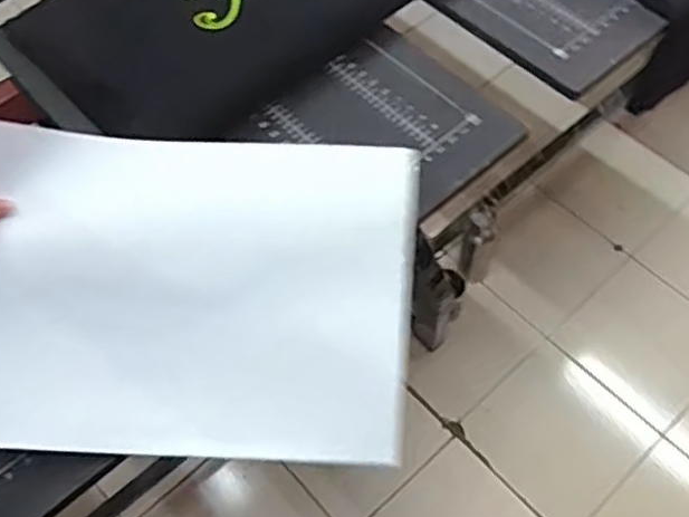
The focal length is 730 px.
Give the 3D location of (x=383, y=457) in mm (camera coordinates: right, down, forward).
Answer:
(36, 181, 669)

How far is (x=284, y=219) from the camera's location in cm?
70.8

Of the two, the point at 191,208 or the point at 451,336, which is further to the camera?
the point at 451,336

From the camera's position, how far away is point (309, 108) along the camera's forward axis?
0.890 m

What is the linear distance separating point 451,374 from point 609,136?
2.889 ft

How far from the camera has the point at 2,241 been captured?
2.234 ft

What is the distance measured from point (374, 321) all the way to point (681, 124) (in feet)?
5.516

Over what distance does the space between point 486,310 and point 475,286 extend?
70mm

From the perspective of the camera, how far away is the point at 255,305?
2.291ft

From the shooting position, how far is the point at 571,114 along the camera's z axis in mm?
2126

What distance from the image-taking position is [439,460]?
156.8 cm

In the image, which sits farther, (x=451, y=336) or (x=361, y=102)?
(x=451, y=336)

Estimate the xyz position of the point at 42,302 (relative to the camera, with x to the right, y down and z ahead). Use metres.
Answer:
(-0.278, 0.040, 0.677)

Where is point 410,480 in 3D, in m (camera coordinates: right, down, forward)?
(0.141, 0.475, 1.569)

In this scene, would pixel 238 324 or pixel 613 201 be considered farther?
pixel 613 201

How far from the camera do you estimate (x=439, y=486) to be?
155.2cm

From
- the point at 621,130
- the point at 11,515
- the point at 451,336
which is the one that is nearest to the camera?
the point at 11,515

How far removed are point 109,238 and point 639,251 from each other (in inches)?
58.21

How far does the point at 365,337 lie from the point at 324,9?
48.3 centimetres

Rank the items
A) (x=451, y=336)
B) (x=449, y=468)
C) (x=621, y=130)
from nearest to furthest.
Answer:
(x=449, y=468), (x=451, y=336), (x=621, y=130)

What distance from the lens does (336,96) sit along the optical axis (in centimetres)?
89.2

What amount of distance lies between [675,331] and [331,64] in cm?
117.2

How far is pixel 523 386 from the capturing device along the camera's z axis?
1666 mm
